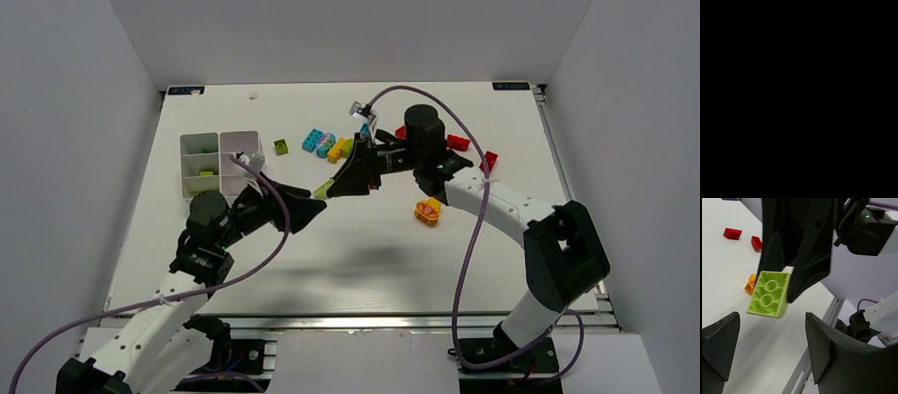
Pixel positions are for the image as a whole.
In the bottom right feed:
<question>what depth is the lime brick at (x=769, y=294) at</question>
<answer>156 mm</answer>
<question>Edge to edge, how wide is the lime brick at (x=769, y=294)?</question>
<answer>33 mm</answer>
